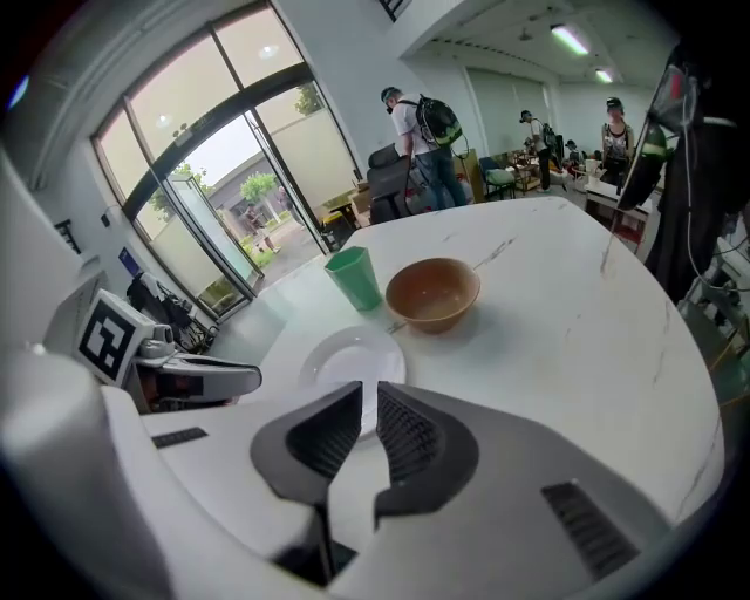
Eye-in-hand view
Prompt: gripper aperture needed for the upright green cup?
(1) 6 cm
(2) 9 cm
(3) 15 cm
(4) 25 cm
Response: (1)

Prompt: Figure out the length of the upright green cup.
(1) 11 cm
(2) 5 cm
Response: (1)

